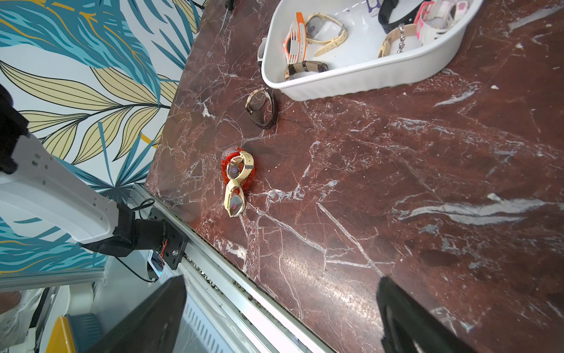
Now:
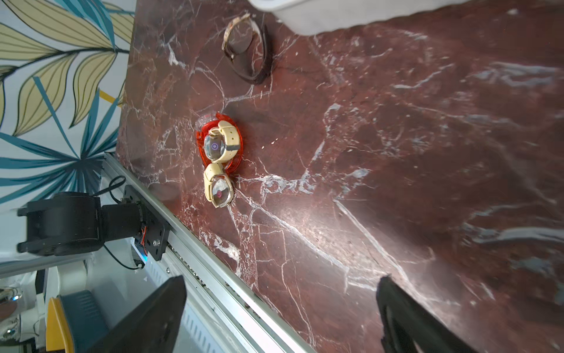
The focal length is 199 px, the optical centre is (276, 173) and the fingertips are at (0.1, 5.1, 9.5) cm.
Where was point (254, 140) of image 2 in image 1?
[263, 166]
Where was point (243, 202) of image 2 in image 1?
[252, 211]
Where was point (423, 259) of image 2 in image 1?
[371, 236]
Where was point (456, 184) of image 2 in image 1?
[386, 185]
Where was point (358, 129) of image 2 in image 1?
[331, 156]
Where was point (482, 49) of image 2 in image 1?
[392, 111]
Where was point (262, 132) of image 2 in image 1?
[269, 161]
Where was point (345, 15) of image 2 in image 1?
[320, 91]
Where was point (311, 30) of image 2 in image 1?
[302, 98]
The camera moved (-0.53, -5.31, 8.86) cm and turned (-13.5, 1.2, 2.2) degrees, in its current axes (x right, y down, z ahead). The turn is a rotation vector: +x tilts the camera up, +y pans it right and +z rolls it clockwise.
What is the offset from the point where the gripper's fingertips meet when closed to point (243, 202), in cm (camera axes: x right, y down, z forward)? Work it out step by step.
Match in image 1: (252, 211)
Lens distortion: small
Without the rotation = (252, 211) rotated by (13.5, -1.2, -2.2) degrees = (249, 165)
Shift in y = 165 − 202 = -37 px
Pixels from centre = 165 − 173 = -8 px
Depth = (focal length × move down − pixels from centre × move ahead) ÷ shift = (199 × (-5.31) − (-8) × 8.86) ÷ (-37) = (-1056.69 − (-70.88)) ÷ (-37) = -985.81 ÷ (-37) = 26.6 cm
Right of the camera ≈ -4.4 cm
Down from the camera ≈ 3.6 cm
From the fingertips = (right, down, depth) − fingertips = (-4.4, 3.6, 26.6) − (0.1, 5.1, 9.5) = (-4.5, -1.5, 17.1) cm
Between the fingers? no
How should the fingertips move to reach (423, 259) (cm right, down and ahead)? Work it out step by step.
Match in image 1: (371, 236)
Lens distortion: small
Without the rotation = (371, 236) rotated by (13.5, -1.2, -2.2) degrees = (363, 183)
Shift in y = 183 − 259 = -76 px
Pixels from centre = 183 − 173 = 10 px
Depth = (focal length × move down − pixels from centre × move ahead) ÷ shift = (199 × (-5.31) − 10 × 8.86) ÷ (-76) = (-1056.69 − 88.6) ÷ (-76) = -1145.29 ÷ (-76) = 15.1 cm
Right of the camera ≈ 11.2 cm
Down from the camera ≈ 6.1 cm
From the fingertips = (right, down, depth) − fingertips = (11.2, 6.1, 15.1) − (0.1, 5.1, 9.5) = (11.1, 1.0, 5.6) cm
Between the fingers? no
